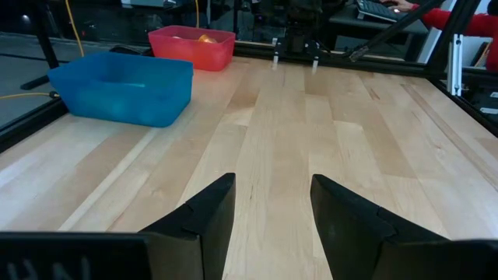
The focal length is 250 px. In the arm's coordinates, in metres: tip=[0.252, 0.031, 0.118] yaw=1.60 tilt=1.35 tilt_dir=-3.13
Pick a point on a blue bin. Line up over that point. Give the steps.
Blue bin: pixel (130, 89)
Spot straight below the gripper: below the picture
Error right in the picture ≈ -0.172 m
Error up in the picture ≈ 0.248 m
Picture right, in the arm's axes = (cos(yaw), sin(yaw)) = (cos(1.60), sin(1.60)) = (-0.029, 1.000)
Picture up, in the arm's axes = (-sin(yaw), cos(yaw)) = (-1.000, -0.029)
Move = error right * picture right + error up * picture up = -0.172 * (-0.029, 1.000) + 0.248 * (-1.000, -0.029) = (-0.243, -0.179) m
Target = tip + move = (0.252, 0.031) + (-0.243, -0.179) = (0.009, -0.148) m
Length of the move = sqrt((-0.243)^2 + (-0.179)^2) = 0.302 m
Lined up to begin with (within 0.02 m)? 0.302 >= 0.02, so no
